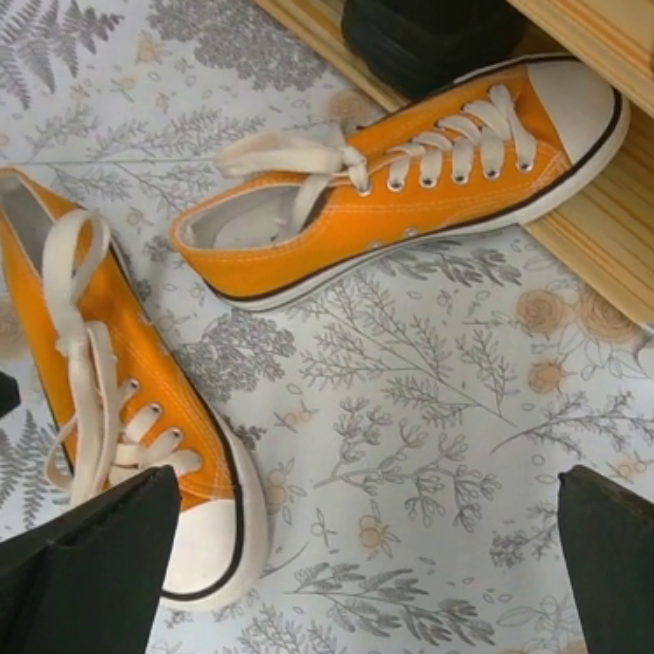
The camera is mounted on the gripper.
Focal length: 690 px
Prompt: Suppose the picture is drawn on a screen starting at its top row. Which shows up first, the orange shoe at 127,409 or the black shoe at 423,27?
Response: the black shoe

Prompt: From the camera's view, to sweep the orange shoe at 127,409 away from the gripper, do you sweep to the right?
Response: no

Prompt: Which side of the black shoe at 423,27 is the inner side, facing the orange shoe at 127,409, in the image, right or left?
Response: left

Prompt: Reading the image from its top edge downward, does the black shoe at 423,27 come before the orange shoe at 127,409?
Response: yes

